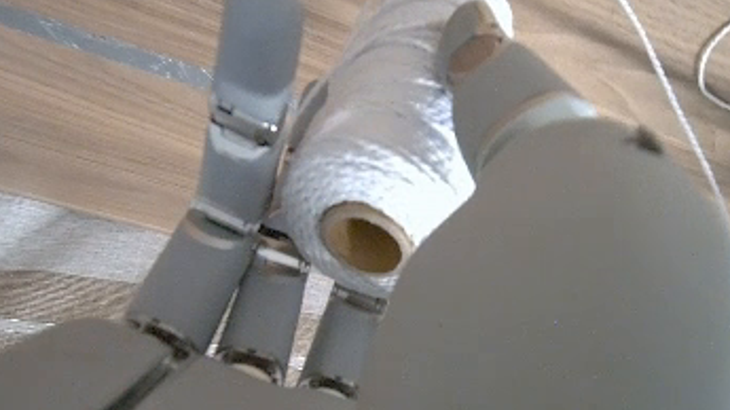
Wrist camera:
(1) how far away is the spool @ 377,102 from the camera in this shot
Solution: 111 mm
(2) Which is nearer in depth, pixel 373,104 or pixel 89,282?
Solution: Pixel 373,104
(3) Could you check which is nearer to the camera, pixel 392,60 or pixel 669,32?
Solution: Pixel 392,60
